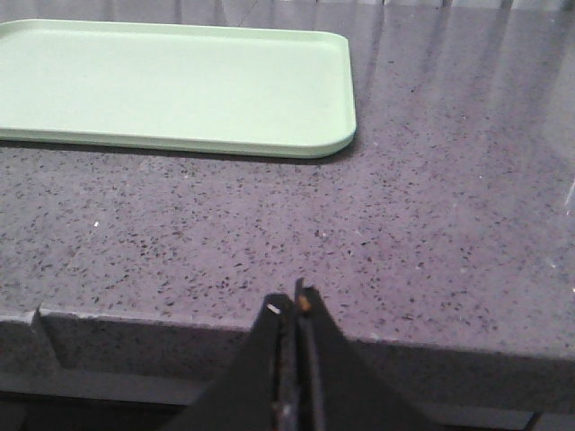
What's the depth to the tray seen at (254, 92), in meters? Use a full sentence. The image puts the tray seen at (254, 92) at a depth of 0.371 m.
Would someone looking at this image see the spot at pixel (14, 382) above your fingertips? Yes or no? No.
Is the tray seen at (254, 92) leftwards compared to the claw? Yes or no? Yes
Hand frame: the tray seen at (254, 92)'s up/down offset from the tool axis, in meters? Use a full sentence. The gripper's vertical error to the tray seen at (254, 92), expressed in its own frame, is 0.029 m up.
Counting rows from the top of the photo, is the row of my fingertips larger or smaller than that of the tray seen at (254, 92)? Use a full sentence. The row number is larger for the fingertips.
